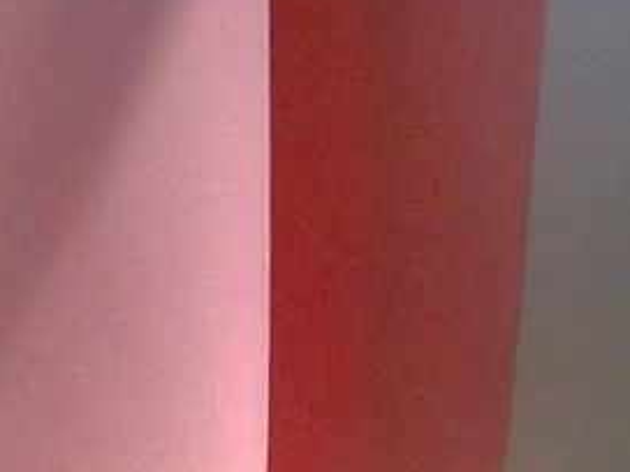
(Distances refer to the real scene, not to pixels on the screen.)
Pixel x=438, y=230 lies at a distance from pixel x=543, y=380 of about 1.7 centimeters.
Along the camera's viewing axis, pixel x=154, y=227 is 10.0 centimeters out.
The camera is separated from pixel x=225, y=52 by 9.4 centimeters.
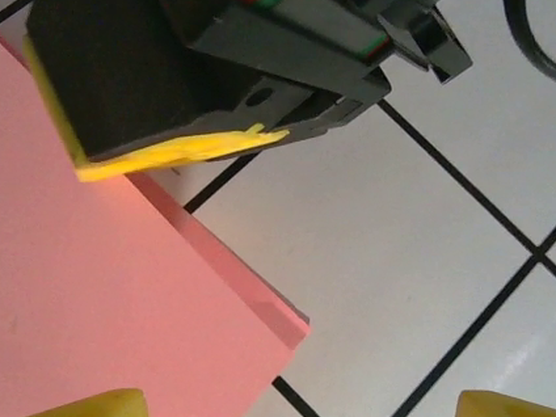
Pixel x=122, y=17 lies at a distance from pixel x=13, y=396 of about 12.5 centimeters.
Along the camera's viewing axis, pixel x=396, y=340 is 17.6 centimeters out.
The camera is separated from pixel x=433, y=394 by 17.3 centimeters.
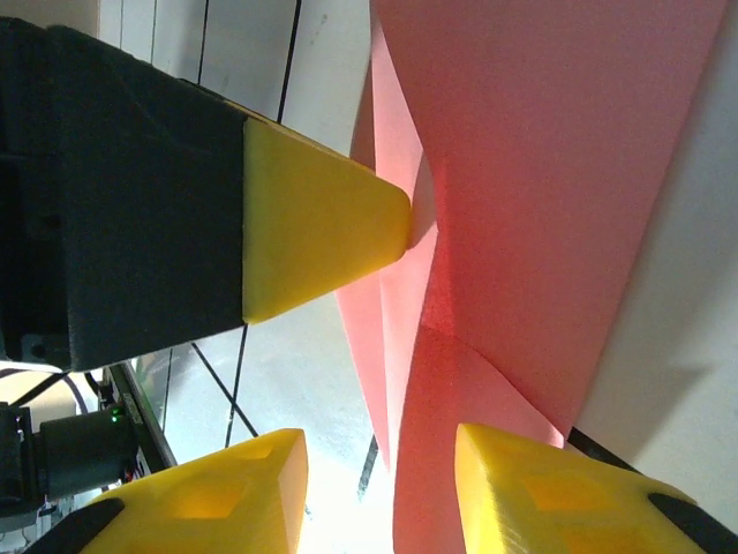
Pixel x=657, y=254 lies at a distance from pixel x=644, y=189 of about 1.3 centimeters.
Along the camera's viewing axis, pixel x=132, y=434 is 37.6 centimeters out.
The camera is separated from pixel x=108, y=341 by 7.9 centimeters.
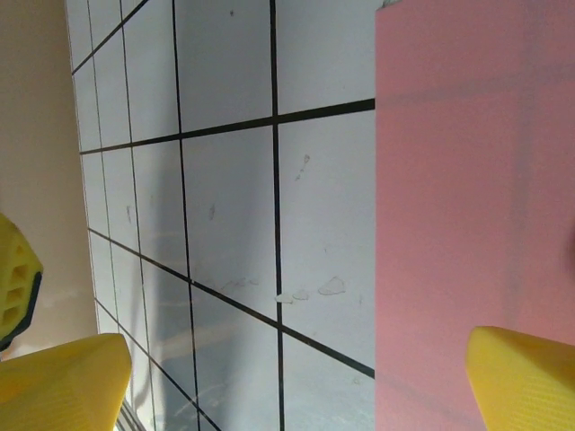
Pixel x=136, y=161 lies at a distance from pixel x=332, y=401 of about 25.1 centimeters.
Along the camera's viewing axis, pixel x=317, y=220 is 14.9 centimeters out.
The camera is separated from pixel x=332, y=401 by 15.4 centimeters.
